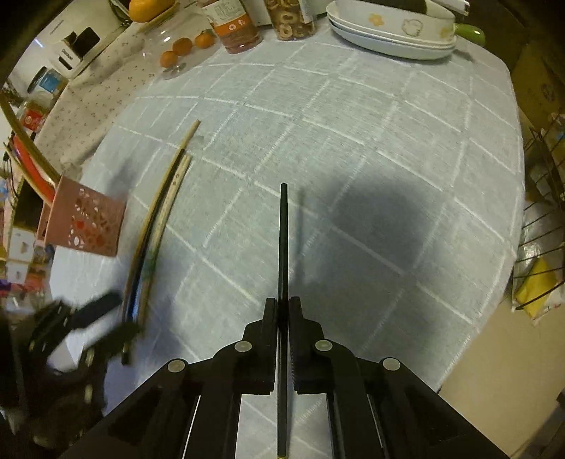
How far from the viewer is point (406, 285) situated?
125 millimetres

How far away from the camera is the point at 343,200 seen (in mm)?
145

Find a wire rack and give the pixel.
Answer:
[544,219]

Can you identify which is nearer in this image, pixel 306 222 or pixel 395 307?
pixel 395 307

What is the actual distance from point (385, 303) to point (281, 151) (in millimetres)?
138

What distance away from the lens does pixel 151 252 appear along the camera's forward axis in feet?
0.595

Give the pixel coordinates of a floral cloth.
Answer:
(95, 102)

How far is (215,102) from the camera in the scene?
19.9cm

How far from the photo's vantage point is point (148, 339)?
16.8 centimetres

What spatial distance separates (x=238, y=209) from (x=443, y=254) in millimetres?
155

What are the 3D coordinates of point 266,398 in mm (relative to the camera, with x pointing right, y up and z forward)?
(-13, -111, 133)

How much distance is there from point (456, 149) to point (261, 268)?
18.9cm

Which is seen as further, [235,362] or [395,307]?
[395,307]

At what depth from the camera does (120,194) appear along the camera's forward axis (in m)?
0.216

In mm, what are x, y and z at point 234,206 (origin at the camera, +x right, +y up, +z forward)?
(-39, 33, 166)

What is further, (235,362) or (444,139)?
(444,139)

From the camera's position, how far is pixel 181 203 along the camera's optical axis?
18.2 cm

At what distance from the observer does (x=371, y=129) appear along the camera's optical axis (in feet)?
0.483

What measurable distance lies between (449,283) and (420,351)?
0.050 meters

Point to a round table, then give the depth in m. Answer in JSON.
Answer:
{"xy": [388, 141], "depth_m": 0.142}
